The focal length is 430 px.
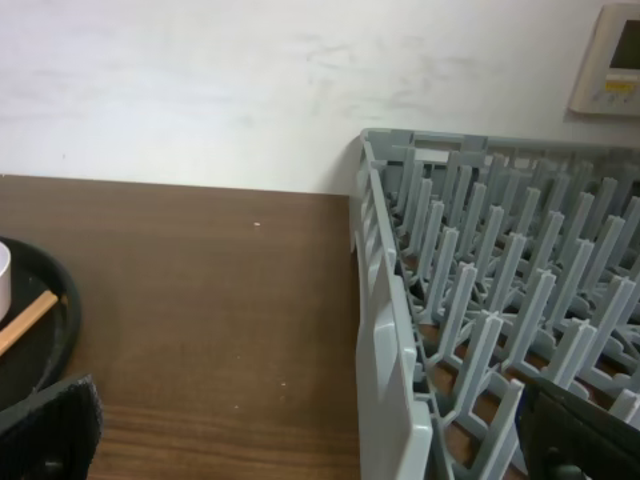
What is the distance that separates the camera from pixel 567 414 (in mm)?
80

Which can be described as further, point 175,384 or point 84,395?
point 175,384

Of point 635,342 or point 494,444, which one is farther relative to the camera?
point 635,342

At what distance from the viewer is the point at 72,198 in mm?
561

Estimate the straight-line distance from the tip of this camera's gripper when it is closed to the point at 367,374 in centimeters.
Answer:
19.7

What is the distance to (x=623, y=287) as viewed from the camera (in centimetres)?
30.3

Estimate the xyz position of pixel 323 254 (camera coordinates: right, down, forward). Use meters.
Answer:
(0.003, 0.015, 0.482)

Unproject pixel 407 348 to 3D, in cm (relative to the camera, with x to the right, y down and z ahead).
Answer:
(4.2, 5.2, 20.9)

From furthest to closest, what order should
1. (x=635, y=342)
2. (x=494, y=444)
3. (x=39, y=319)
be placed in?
(x=635, y=342) → (x=39, y=319) → (x=494, y=444)

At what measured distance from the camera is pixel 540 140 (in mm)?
574

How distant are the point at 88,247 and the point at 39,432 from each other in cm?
43.8

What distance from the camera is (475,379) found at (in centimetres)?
27.5

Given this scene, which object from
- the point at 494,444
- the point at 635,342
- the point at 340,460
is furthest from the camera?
the point at 635,342

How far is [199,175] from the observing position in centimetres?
61.1

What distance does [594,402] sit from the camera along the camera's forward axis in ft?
1.08

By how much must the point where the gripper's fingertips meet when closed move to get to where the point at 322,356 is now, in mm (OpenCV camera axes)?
(5, 58, 250)

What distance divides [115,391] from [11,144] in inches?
18.58

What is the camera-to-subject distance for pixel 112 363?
321 millimetres

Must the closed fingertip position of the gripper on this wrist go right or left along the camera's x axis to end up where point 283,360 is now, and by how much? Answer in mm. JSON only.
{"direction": "left", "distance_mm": 25}

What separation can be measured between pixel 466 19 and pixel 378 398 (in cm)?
47.3

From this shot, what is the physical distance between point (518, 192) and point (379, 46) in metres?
0.26

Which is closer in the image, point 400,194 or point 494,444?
point 494,444

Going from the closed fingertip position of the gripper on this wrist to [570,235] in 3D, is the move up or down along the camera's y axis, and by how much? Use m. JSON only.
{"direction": "up", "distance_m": 0.039}

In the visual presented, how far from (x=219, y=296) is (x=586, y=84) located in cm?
51.9

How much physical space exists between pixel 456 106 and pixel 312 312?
353 millimetres

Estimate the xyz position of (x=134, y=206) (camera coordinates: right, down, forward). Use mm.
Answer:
(-241, -44, 550)

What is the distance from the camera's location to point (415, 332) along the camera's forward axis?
227mm
